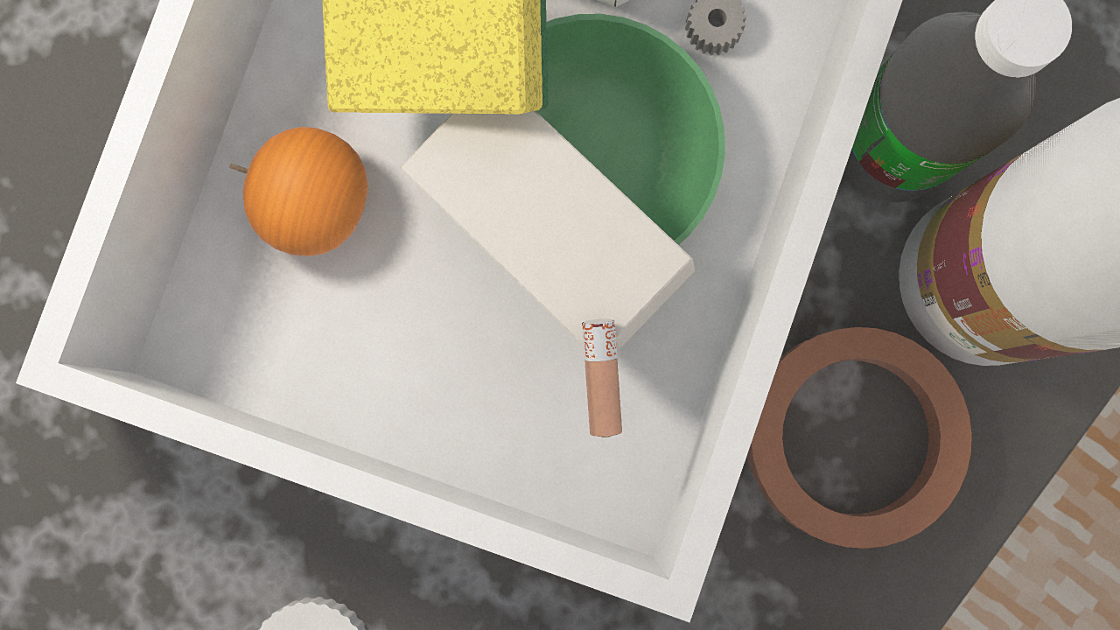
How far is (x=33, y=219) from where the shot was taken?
0.786 m

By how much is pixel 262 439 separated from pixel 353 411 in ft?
0.393

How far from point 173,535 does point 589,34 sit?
32.0cm

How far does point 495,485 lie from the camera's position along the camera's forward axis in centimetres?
77.3

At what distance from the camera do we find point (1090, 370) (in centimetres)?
77.9

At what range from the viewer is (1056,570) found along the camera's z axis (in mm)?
1498

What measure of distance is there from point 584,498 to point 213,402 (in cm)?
18.7

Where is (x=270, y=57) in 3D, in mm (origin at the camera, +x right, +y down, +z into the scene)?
(-145, -130, 789)

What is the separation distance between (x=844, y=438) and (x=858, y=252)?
93 mm

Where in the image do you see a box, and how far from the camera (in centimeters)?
(550,220), 70.1 centimeters

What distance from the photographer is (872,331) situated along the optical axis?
757 mm

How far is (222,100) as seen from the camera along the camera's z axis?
0.765 m

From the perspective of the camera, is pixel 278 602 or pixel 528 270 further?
pixel 278 602

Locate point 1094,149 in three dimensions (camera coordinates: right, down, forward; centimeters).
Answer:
(18.3, -5.7, 53.7)

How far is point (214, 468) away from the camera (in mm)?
777

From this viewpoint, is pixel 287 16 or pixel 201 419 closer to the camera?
pixel 201 419

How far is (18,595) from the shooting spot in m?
0.772

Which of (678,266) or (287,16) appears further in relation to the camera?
(287,16)
